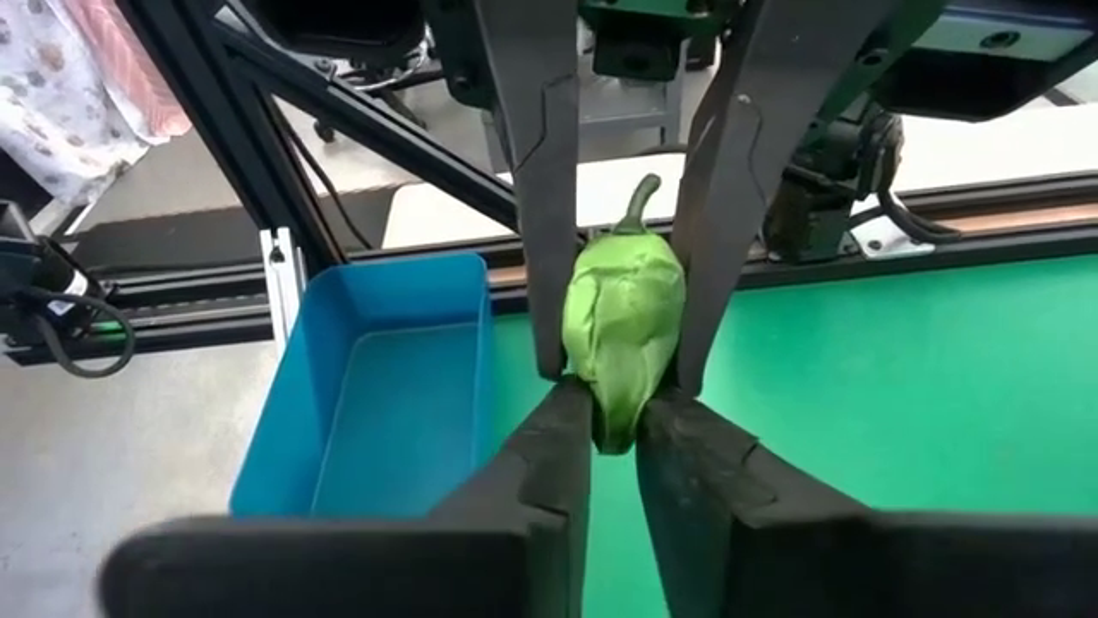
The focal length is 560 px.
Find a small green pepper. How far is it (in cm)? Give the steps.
Pixel: (621, 309)
Edges: (565, 305), (680, 321)
Size in pixels = √((680 - 565)² + (321 - 305)²) = 116 px
Actual size ≈ 2.1 cm
Depth = focal length · actual size / size in pixels = 560 · 2.1 / 116 = 10.1 cm
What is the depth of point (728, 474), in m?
0.065
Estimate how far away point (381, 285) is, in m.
0.397
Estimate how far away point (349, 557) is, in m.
0.035
